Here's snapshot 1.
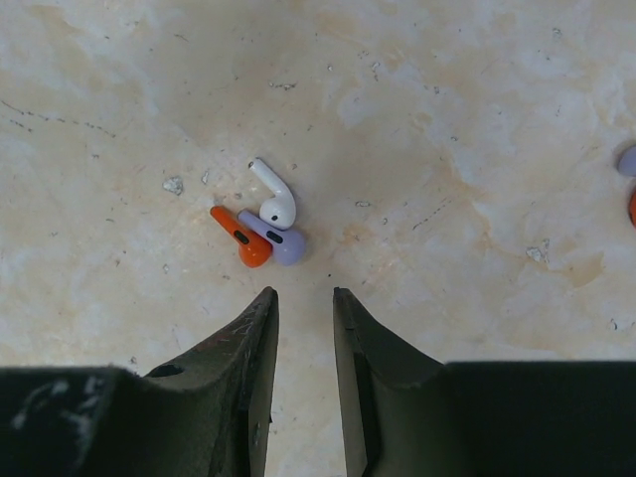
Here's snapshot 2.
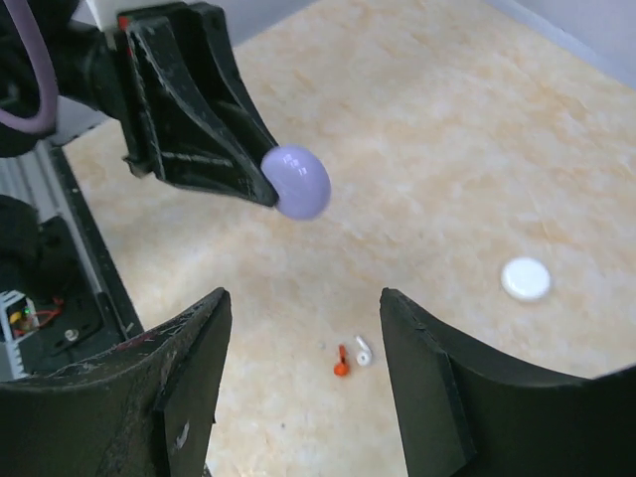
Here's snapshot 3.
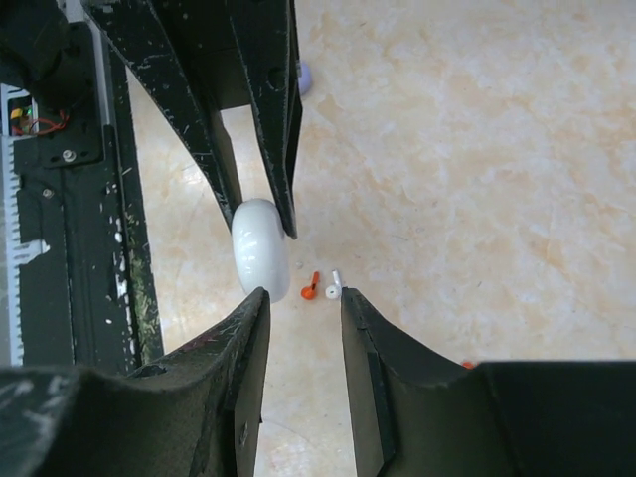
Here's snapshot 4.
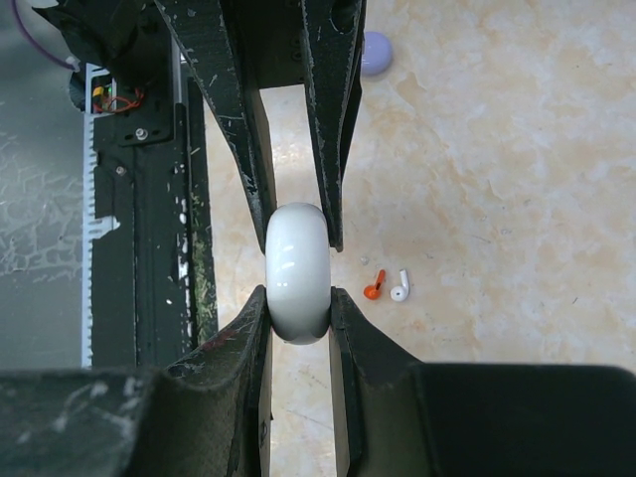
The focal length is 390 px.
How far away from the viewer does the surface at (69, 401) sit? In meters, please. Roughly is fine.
0.03 m
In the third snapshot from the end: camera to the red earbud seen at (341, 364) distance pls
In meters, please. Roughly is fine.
0.41 m
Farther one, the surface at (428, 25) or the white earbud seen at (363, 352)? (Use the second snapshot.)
The surface at (428, 25)
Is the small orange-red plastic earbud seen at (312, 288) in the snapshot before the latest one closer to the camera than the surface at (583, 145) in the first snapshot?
No
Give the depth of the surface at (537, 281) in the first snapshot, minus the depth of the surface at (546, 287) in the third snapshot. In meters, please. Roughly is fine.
-0.26 m
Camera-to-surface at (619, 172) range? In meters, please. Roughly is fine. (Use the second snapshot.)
0.47 m
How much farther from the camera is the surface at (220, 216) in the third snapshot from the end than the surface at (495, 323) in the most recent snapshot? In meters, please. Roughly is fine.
0.14 m
